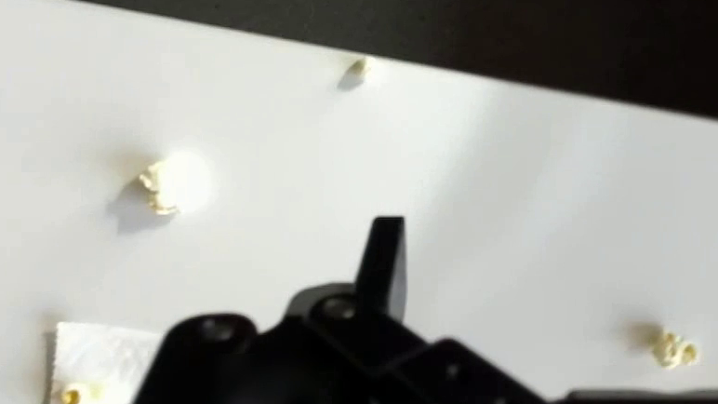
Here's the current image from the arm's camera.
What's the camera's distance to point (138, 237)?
Approximately 32.1 cm.

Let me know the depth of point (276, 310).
That's 33.0 cm.

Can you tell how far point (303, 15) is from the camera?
I'd estimate 102.1 cm.

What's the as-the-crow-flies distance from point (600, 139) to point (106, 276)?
approx 23.1 cm

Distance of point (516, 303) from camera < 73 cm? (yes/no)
Yes

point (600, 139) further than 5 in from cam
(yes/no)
Yes

